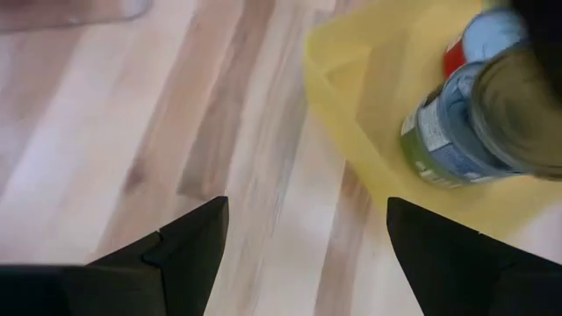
### How far from the camera would you say pixel column 169, row 82 is in cm? No need to be exact. Write numbers in words.
twenty-six centimetres

### Pixel column 467, row 37 vs pixel column 457, row 114: is the first one nearer the camera? Return a boolean.
false

### How far away from the viewer does the tray at column 351, row 96 sit in cm? No need to be exact. Write numbers in words.
twenty-seven centimetres

### pixel column 469, row 166 further than 28 centimetres from cam
Return a boolean.
false

### Pixel column 467, row 283 nearer to the lens than pixel column 489, row 111? Return a boolean.
true

### Tell me the distance from the viewpoint to pixel column 297, row 150. Answer in cm. No need to be exact. Write numbers in words.
twenty-five centimetres

### Tell me the distance between pixel column 457, row 114 and the tray at column 351, row 96. Answer in cm. No need to be exact. Write numbers in words.
nine centimetres

### Distance between pixel column 489, row 111 and pixel column 297, row 150 please
Answer in cm. No need to be exact. Write numbers in words.
fourteen centimetres

